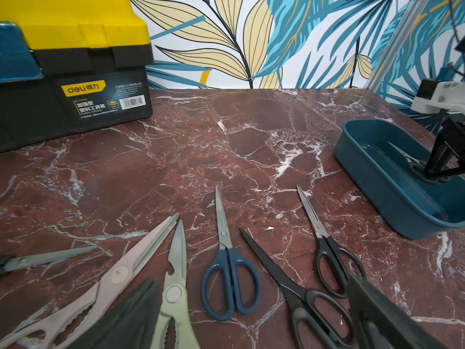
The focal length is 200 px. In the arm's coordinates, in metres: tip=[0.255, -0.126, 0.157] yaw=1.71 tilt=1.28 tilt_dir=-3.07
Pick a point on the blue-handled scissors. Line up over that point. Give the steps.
Blue-handled scissors: pixel (229, 258)
Spot straight below the gripper: (223, 338)
Error right in the image ≈ -0.002 m
Error up in the image ≈ 0.071 m
Image right, in the arm's axes = (cos(yaw), sin(yaw)) = (cos(1.71), sin(1.71)) = (-0.139, 0.990)
Image up, in the arm's axes = (-sin(yaw), cos(yaw)) = (-0.990, -0.139)
Move = error right · image right + error up · image up = -0.002 · (-0.139, 0.990) + 0.071 · (-0.990, -0.139) = (-0.070, -0.012) m
Goal = tip + move = (0.255, -0.126) + (-0.070, -0.012) = (0.185, -0.138) m
Distance to move = √((-0.070)² + (-0.012)²) = 0.071 m
Lined up before moving (within 0.02 m)? 0.071 ≥ 0.02, so no
